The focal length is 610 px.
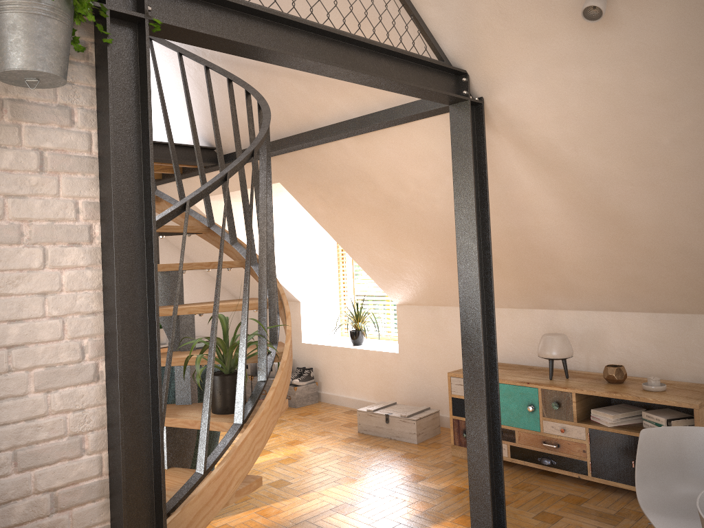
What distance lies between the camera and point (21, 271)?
1.75m

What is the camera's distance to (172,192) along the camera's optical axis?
6030mm

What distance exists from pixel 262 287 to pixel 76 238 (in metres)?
1.06

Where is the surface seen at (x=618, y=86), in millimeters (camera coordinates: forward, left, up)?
(2868, -1254, 715)

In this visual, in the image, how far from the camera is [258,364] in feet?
8.97

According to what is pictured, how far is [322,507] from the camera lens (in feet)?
12.5

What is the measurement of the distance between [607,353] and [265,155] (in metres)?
2.97

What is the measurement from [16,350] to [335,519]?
8.17ft

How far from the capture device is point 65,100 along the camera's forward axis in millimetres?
1860

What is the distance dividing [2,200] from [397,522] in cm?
283

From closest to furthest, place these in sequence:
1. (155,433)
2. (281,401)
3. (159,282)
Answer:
(155,433)
(281,401)
(159,282)

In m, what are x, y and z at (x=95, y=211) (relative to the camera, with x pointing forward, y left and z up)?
(1.90, 0.80, 0.08)

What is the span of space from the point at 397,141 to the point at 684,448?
235 centimetres

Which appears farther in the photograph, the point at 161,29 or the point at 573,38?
the point at 573,38

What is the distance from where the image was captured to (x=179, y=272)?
227 centimetres

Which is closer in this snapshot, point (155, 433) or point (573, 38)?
point (155, 433)

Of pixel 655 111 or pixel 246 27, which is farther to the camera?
pixel 655 111

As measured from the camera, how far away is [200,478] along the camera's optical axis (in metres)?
2.30

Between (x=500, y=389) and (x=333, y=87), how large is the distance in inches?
94.8

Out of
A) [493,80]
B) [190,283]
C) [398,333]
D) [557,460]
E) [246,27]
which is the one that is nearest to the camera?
[246,27]

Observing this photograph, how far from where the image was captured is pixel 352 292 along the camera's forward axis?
726cm

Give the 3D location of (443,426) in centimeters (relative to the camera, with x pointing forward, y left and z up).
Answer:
(546, -82, -169)

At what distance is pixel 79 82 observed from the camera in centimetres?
189
